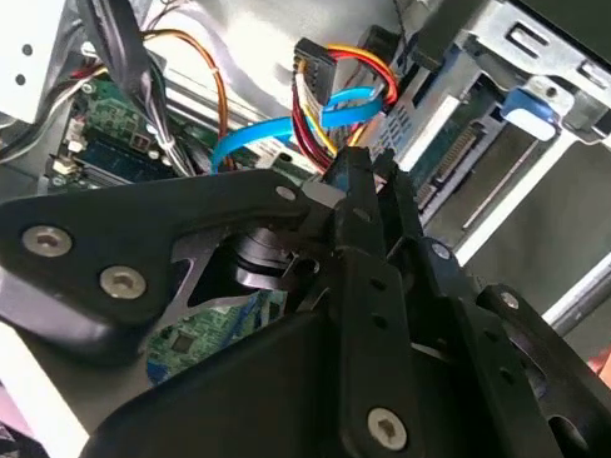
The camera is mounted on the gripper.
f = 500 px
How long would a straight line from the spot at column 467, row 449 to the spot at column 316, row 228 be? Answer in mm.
57mm
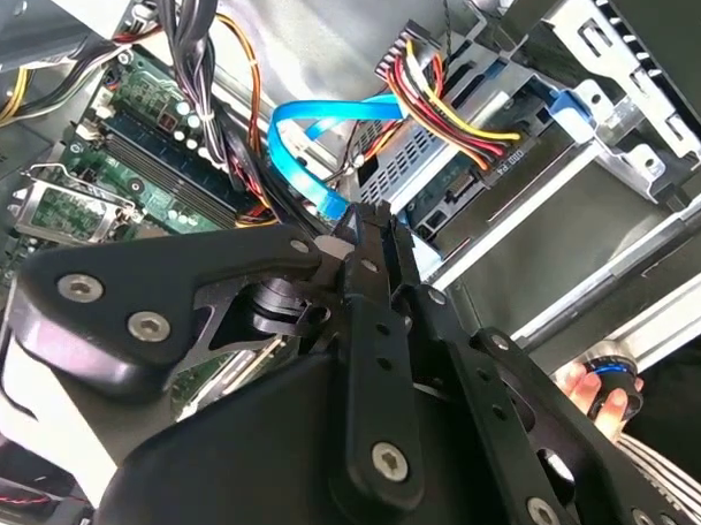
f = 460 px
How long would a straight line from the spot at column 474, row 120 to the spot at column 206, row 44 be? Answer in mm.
130mm
